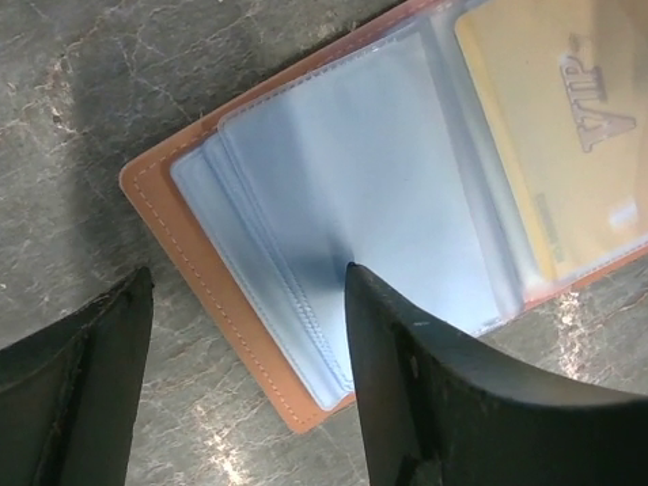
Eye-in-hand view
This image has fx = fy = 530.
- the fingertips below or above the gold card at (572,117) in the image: below
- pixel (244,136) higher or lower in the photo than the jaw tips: higher
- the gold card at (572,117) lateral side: right
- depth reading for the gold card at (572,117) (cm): 14.4
